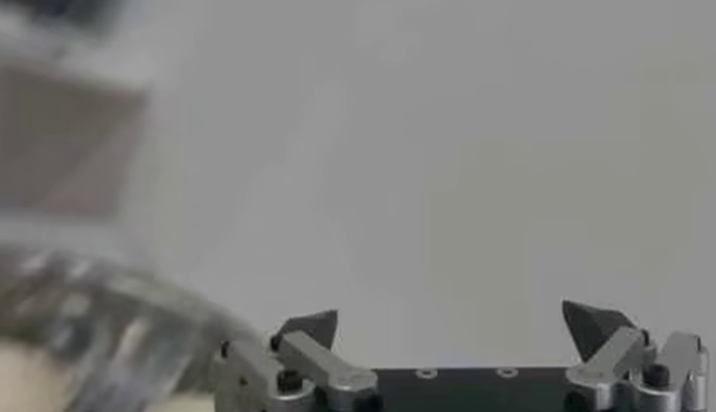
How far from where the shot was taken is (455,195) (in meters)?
0.544

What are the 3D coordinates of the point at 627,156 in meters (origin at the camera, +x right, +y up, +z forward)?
(0.226, 0.042, 0.444)

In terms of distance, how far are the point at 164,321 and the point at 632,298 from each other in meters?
0.351

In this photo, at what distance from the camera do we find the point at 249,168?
734 mm

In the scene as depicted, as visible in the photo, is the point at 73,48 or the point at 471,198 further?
the point at 73,48

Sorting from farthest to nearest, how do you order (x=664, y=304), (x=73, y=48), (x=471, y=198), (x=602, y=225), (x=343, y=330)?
(x=73, y=48) → (x=343, y=330) → (x=471, y=198) → (x=602, y=225) → (x=664, y=304)

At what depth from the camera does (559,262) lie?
0.468 m

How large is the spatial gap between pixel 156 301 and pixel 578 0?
435mm

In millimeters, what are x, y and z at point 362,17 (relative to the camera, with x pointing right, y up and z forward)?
(6, 221, 655)

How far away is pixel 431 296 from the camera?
0.543 meters

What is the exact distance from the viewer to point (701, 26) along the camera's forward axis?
419mm

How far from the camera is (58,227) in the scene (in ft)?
2.665

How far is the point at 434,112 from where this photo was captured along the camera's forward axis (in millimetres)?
573

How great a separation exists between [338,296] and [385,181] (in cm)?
13.3

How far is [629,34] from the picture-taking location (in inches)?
18.02

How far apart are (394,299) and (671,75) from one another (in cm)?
33.0

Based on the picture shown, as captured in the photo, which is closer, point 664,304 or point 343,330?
point 664,304

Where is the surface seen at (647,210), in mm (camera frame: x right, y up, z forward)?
(234, -4, 427)

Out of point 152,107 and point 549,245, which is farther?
point 152,107

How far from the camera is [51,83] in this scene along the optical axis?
1.107 meters

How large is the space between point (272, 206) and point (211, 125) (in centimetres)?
17.7

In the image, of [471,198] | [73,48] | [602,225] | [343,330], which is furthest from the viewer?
[73,48]

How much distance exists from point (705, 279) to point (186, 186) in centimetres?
64.9
